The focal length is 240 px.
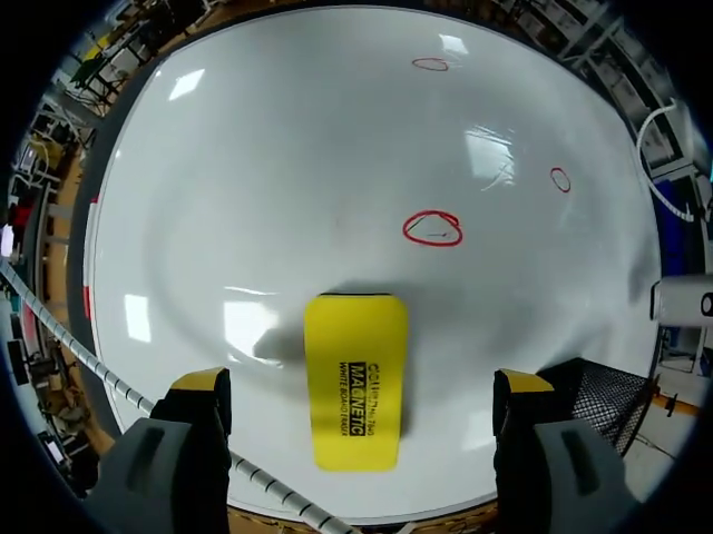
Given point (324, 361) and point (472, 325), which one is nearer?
point (324, 361)

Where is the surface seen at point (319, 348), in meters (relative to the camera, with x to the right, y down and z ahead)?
(-0.020, 0.036, 0.105)

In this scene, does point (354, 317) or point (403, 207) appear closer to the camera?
point (354, 317)

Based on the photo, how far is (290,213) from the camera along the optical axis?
0.442 ft

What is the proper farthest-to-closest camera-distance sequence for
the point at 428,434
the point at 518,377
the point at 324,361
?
the point at 428,434 → the point at 324,361 → the point at 518,377

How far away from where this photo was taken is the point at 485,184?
139 mm

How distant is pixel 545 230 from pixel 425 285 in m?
0.11

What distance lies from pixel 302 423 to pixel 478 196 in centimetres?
19.2

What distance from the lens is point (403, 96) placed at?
140 millimetres

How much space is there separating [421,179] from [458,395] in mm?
144

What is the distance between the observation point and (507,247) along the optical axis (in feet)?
0.45

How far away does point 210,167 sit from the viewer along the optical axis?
0.441ft

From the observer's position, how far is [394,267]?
135 mm

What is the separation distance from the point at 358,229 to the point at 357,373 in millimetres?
79

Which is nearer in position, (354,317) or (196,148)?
(354,317)

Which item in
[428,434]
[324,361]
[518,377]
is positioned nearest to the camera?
[518,377]

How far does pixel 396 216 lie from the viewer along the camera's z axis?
13.6cm

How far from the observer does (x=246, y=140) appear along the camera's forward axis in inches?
5.36

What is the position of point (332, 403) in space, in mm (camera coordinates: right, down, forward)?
(-15, 65, 103)

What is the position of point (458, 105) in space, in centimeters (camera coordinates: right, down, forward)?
(7.7, -13.4, 14.1)

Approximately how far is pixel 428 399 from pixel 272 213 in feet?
0.51

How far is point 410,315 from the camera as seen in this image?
0.13m

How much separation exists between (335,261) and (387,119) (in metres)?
0.11
